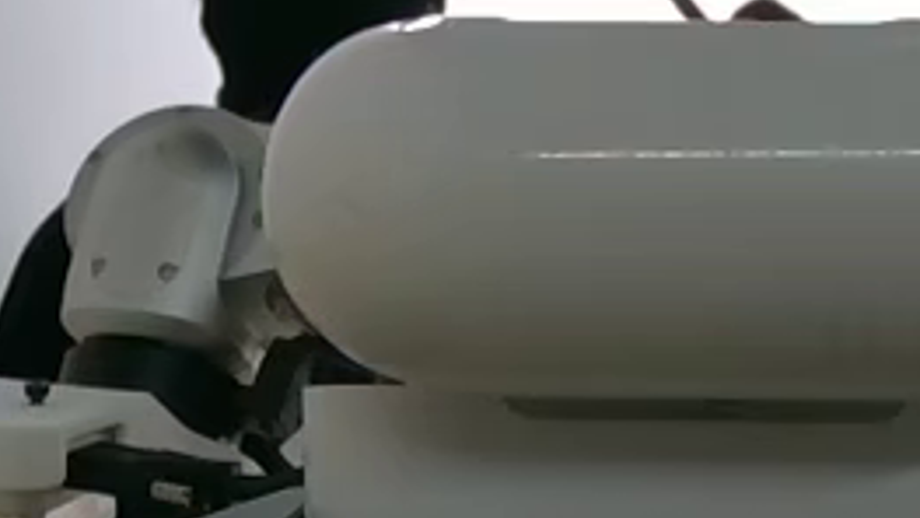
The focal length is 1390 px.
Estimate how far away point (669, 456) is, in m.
0.086
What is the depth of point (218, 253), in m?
0.353
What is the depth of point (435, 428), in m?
0.087
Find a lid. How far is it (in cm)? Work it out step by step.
Location: (718, 204)
Edge pixels: (717, 26), (717, 397)
Size in the image = 397 − 26 = 371 px
Actual size ≈ 2.1 cm
Distance = focal length × actual size / size in the image = 1390 × 2.1 / 371 = 7.9 cm
